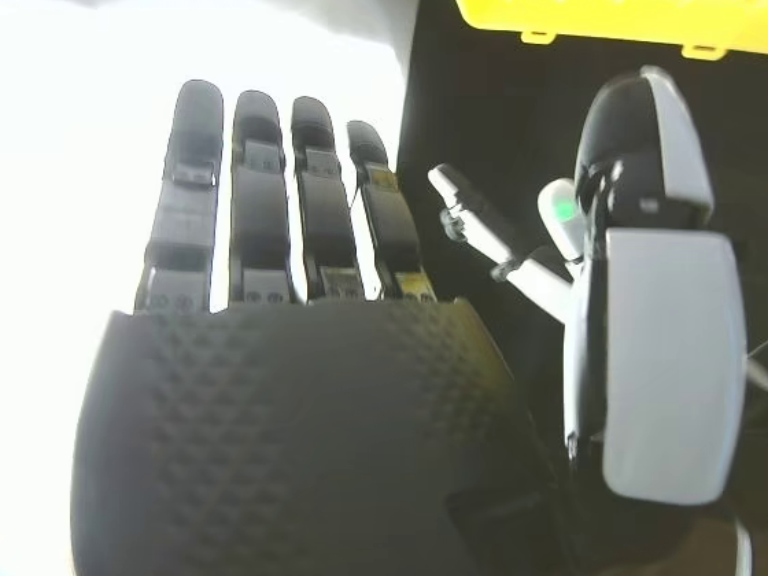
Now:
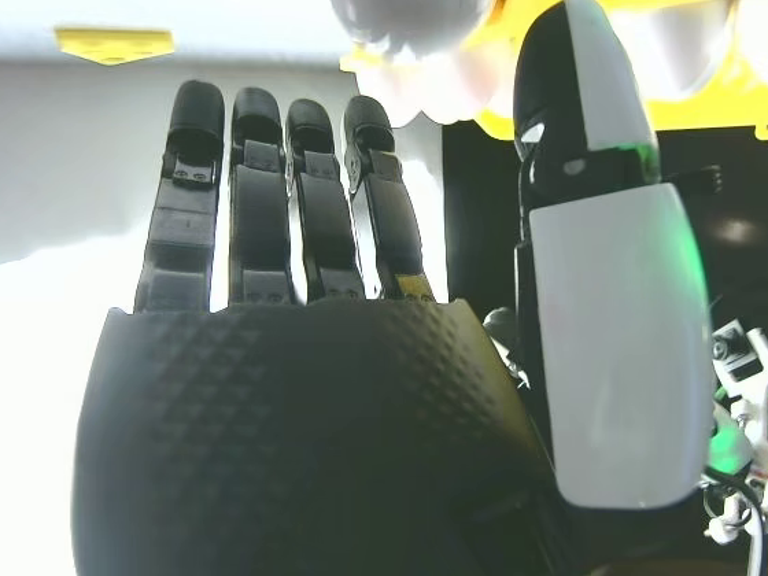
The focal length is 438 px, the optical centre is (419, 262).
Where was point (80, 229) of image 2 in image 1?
out of view
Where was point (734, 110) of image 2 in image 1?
[673, 23]
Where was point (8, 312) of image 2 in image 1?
out of view
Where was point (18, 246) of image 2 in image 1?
out of view
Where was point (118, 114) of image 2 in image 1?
out of view
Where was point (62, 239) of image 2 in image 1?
out of view
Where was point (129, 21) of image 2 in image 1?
out of view
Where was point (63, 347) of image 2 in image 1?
[14, 105]
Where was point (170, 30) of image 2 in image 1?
out of view
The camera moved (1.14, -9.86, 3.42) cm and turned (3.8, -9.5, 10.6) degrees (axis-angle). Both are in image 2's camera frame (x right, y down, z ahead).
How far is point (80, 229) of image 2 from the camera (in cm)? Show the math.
Match in image 1: out of view, so can't triangulate
Estimated depth ≈ 29.6 cm
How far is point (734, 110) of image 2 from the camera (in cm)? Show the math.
Match in image 1: (673, 23)
Lens distortion: too large to triangulate
Estimated depth ≈ 25.2 cm
